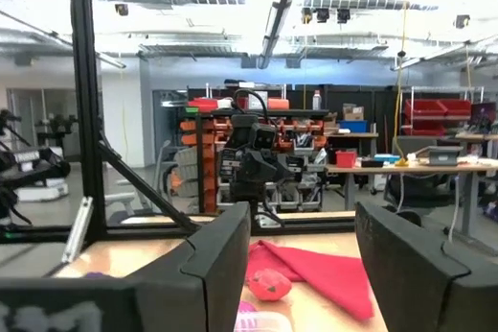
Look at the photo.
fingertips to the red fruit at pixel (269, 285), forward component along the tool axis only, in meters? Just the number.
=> 0.278
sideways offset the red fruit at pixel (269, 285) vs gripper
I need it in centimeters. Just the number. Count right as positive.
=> -1.6
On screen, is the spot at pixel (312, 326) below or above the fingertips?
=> below
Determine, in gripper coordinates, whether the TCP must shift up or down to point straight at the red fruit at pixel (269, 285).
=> down
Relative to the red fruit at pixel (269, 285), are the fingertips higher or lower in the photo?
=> higher
